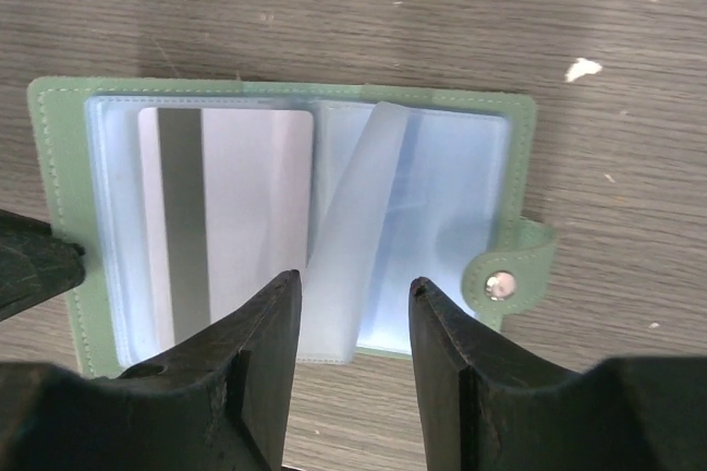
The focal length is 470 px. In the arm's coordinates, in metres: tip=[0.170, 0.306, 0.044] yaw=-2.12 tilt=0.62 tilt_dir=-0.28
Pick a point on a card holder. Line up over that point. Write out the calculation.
Card holder: pixel (224, 181)
Going straight down, the gripper lands at: (364, 266)
Offset right in the picture ≈ -0.047 m
Offset up in the picture ≈ 0.031 m
Picture right, in the arm's axes = (cos(yaw), sin(yaw)) = (cos(-2.12), sin(-2.12)) = (-0.522, -0.853)
Picture up, in the arm's axes = (-sin(yaw), cos(yaw)) = (0.853, -0.522)
Move = offset right × picture right + offset up × picture up = -0.047 × (-0.522, -0.853) + 0.031 × (0.853, -0.522) = (0.051, 0.024) m
New position = tip + move = (0.170, 0.306) + (0.051, 0.024) = (0.221, 0.330) m
Distance to move = √(0.051² + 0.024²) = 0.056 m
Lined up to begin with (within 0.02 m)? 0.056 ≥ 0.02, so no
